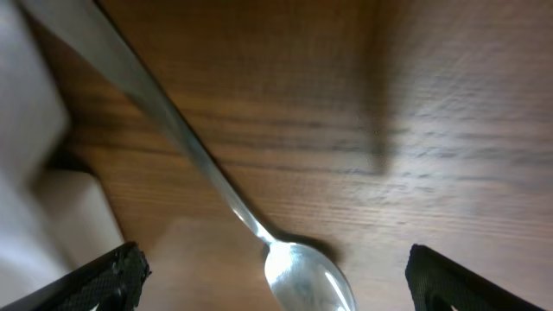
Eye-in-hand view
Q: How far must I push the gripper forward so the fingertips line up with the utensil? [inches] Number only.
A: 1.4
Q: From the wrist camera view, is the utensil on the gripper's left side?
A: no
